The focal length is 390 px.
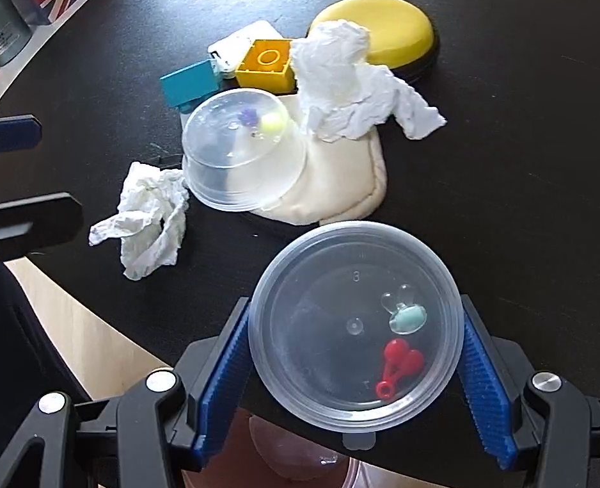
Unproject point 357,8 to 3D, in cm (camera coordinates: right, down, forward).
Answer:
(3.1, -14.0, 20.3)

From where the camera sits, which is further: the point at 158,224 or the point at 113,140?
the point at 113,140

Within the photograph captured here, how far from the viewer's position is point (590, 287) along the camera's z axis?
144mm

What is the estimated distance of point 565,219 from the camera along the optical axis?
0.521ft

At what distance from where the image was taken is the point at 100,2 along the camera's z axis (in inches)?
13.63

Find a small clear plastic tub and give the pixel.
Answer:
[356,351]

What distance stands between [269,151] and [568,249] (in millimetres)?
144

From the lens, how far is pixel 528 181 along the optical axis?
0.170m

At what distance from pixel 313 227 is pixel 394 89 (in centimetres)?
7.3

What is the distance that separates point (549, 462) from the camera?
2.00 inches

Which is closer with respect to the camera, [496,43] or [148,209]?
[148,209]

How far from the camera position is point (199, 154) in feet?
0.533

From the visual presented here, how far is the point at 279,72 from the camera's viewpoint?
20.8 cm

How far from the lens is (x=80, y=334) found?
0.719 metres

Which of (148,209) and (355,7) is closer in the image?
(148,209)

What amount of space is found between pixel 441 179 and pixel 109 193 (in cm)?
19.1

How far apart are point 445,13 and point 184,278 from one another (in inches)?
9.47

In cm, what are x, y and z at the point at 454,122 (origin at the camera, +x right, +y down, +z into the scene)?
(8.2, -6.5, 19.2)
